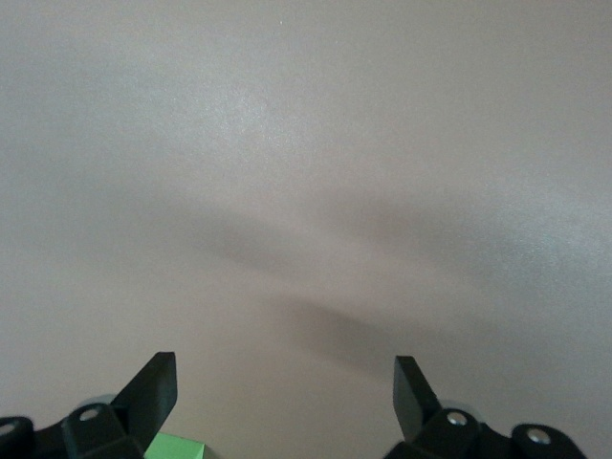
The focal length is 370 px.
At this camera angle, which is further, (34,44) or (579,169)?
(34,44)

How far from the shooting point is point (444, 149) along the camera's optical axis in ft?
0.796

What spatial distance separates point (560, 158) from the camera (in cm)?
23.6

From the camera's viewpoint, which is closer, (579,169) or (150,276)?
(579,169)

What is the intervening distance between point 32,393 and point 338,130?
1.075ft

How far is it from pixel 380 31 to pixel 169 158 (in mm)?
165

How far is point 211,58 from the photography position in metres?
0.248

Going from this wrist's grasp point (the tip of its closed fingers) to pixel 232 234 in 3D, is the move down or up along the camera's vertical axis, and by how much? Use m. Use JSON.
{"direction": "up", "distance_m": 0.061}

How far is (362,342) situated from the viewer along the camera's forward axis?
0.885 feet

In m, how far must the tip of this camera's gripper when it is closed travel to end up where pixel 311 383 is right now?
0.126

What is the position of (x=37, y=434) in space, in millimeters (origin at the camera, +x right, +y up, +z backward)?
(-75, -56, -102)

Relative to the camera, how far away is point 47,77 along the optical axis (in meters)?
0.261

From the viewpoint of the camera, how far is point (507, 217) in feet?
0.805

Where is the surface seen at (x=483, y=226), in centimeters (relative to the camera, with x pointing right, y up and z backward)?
(11.7, 0.5, -24.8)

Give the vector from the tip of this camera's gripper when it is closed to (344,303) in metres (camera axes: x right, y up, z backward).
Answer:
(0.036, 0.012, -0.102)

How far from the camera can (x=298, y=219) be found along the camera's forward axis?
26.0cm

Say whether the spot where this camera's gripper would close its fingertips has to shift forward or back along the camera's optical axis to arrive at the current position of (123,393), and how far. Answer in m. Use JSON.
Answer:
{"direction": "back", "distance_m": 0.048}

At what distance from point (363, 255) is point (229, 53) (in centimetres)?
16.5

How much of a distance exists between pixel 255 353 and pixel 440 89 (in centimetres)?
22.6

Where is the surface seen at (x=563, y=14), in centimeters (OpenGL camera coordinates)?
(15.5, 13.3, -22.3)

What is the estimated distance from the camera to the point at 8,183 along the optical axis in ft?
0.911

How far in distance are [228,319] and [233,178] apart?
10.5cm

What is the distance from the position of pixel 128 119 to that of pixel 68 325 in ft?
0.559

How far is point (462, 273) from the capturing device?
0.254 meters
